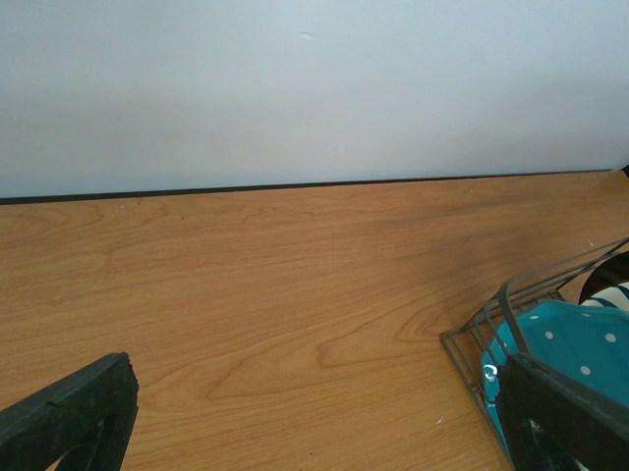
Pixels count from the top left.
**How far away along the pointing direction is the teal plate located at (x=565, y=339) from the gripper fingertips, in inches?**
7.2

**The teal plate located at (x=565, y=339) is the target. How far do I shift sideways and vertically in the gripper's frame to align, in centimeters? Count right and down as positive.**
(+20.8, +13.9)

